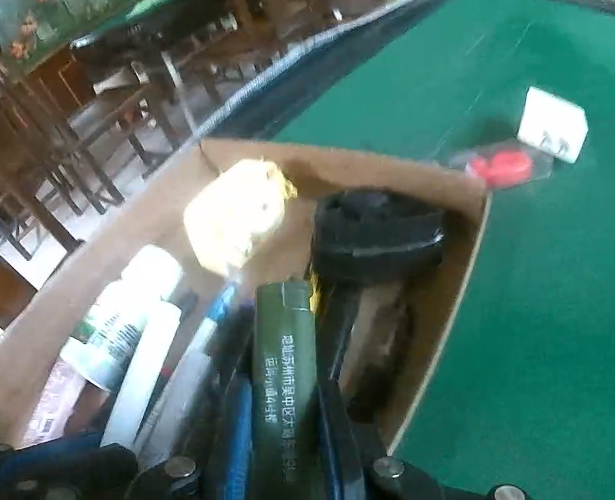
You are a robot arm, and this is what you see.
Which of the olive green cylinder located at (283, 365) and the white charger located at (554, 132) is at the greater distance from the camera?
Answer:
white charger
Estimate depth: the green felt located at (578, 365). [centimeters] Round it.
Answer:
15
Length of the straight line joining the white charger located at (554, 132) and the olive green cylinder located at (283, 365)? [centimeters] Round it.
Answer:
23
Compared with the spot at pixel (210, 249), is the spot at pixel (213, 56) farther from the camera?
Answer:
Yes
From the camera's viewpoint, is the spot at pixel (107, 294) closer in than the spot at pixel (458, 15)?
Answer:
Yes
